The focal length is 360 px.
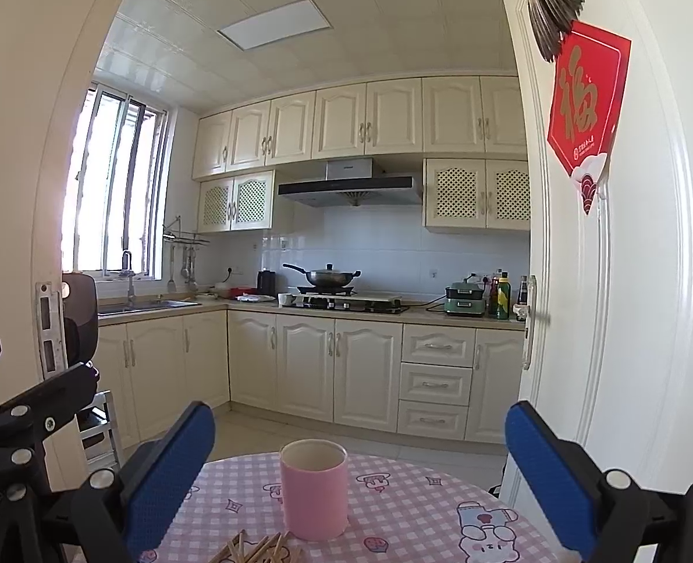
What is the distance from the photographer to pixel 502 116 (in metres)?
1.883

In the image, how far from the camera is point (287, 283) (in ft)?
9.193

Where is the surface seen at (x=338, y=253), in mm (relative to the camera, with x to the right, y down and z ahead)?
(-56, -209, 2658)

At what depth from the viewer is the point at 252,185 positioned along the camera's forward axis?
8.537ft

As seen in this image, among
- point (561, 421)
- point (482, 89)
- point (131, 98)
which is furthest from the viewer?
point (131, 98)

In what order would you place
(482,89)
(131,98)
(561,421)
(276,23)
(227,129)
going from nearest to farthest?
1. (561,421)
2. (276,23)
3. (482,89)
4. (131,98)
5. (227,129)

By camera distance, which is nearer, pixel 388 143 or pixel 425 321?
pixel 425 321

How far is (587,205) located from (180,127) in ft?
9.496

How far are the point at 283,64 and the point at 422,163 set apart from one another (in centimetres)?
113.2

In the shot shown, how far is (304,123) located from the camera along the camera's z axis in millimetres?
2331

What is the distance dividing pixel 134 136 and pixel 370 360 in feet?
7.578

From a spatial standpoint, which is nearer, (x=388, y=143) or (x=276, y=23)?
(x=276, y=23)

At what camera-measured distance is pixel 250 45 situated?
1744 millimetres

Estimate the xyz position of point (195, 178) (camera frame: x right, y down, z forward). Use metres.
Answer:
(-1.246, -0.860, 2.702)

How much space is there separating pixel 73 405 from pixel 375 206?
253.6cm

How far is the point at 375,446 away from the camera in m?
1.948

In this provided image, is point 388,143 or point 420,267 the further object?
point 420,267

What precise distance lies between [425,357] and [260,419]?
3.925ft

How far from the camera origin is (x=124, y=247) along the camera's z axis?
2.193m

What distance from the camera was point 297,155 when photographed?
7.722 feet

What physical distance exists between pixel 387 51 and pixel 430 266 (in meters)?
1.454

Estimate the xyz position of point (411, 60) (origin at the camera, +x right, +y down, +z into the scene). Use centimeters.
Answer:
(39.2, -138.6, 191.9)

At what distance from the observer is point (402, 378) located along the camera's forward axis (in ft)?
6.451
